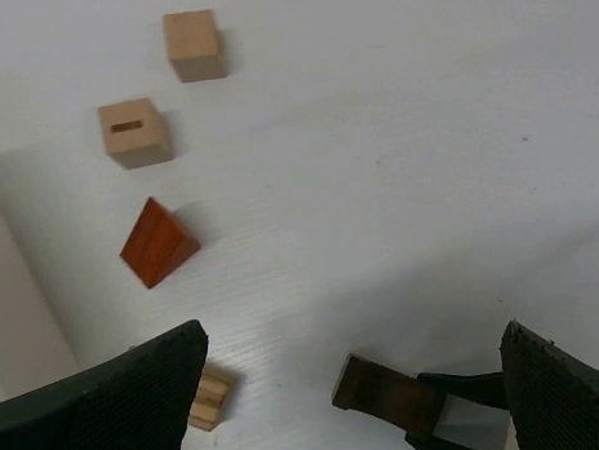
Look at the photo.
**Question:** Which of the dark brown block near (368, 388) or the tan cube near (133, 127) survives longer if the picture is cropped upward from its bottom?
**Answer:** The tan cube

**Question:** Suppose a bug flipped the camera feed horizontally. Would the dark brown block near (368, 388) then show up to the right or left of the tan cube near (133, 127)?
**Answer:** Left

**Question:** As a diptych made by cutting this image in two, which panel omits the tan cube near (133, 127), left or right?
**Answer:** Right

